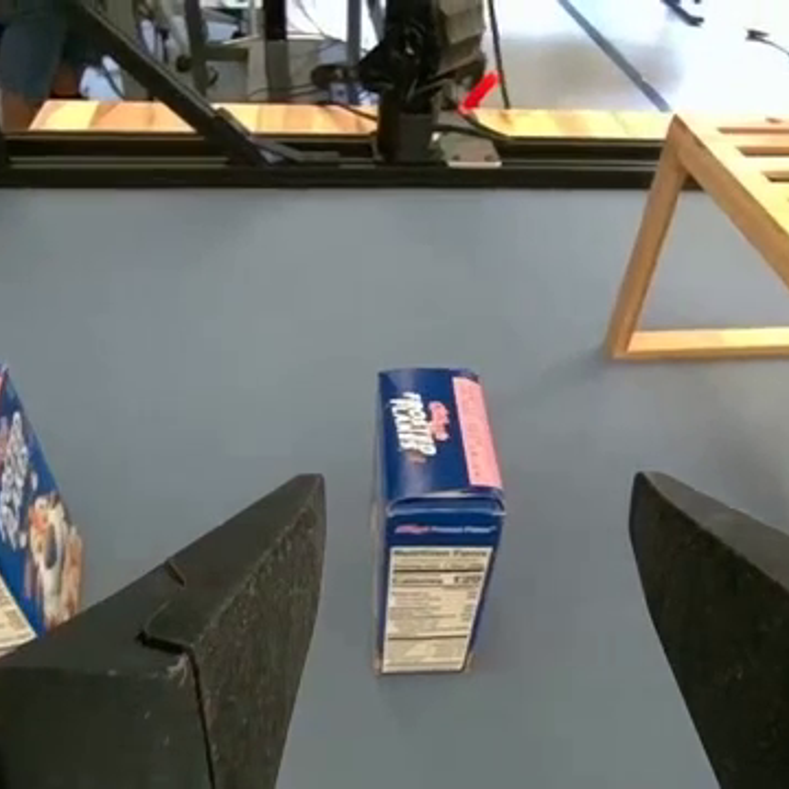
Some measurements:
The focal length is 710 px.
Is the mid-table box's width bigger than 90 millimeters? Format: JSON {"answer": false}
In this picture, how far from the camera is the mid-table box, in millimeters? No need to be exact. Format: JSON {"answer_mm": 243}
